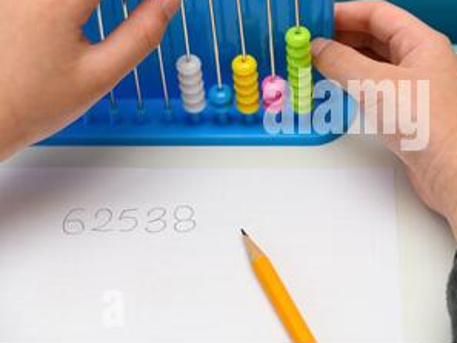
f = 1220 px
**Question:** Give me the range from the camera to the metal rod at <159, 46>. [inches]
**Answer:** Depth: 26.2 in.

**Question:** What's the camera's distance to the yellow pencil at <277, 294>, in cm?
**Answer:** 60.0 cm from the camera.

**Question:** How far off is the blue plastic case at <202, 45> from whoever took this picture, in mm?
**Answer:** The blue plastic case at <202, 45> sits about 676 mm away.

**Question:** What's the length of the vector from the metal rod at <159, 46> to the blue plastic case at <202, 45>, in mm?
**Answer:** About 24 mm.

